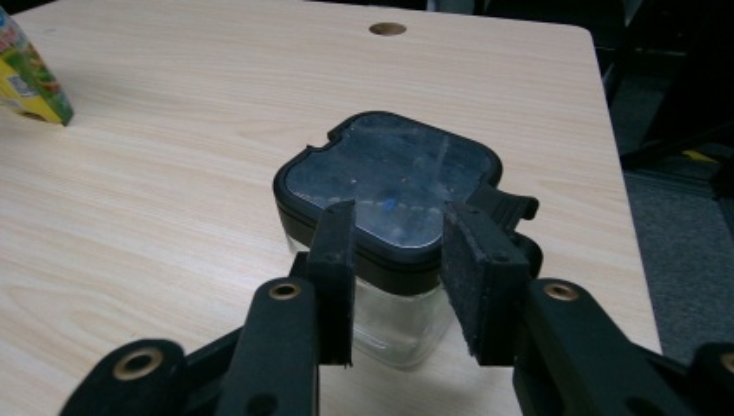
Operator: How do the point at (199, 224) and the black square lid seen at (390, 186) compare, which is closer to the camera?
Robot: The black square lid seen at (390, 186) is nearer the lens.
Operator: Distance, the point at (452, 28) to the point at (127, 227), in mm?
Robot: That's roughly 442 millimeters.
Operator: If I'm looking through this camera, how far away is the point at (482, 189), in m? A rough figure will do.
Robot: 0.12 meters, roughly.
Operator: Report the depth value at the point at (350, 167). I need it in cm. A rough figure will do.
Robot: It's about 15 centimeters away.
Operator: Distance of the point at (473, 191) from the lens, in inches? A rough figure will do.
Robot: Roughly 5 inches.
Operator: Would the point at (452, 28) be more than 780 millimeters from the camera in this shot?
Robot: No
